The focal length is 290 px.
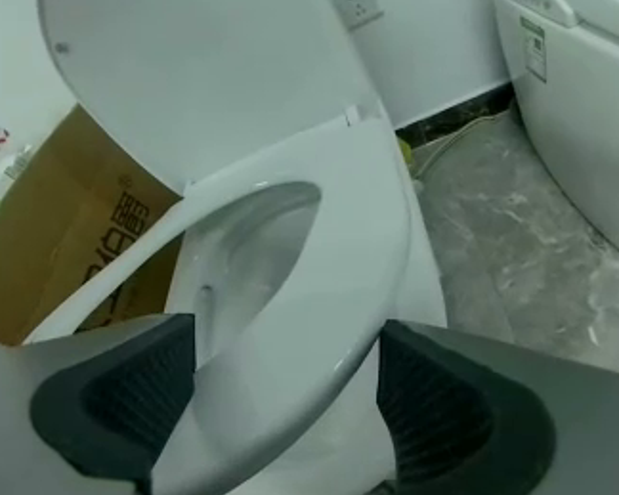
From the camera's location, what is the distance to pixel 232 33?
9.76 inches

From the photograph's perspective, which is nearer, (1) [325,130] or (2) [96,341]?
(2) [96,341]

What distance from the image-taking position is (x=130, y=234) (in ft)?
1.791

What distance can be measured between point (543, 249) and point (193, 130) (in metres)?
0.702

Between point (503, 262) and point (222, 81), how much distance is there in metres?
0.636

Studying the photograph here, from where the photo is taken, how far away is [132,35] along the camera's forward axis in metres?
0.240

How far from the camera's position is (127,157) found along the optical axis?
56.3 cm

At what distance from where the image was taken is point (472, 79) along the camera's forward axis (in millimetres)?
616

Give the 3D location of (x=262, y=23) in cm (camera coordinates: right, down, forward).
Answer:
(-4.6, -23.1, 24.1)

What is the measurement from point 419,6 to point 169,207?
0.741 metres

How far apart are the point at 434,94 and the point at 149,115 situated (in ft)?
2.215

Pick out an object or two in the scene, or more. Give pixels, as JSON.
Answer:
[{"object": "seat", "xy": [352, 215]}]

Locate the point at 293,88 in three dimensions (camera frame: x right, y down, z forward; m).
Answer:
(-0.017, -0.186, 0.306)

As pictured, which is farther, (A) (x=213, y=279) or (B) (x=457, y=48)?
(B) (x=457, y=48)

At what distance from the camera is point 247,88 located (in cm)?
30.6

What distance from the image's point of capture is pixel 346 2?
0.454 m

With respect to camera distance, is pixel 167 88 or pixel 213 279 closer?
pixel 167 88

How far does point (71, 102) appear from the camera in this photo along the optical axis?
0.579m
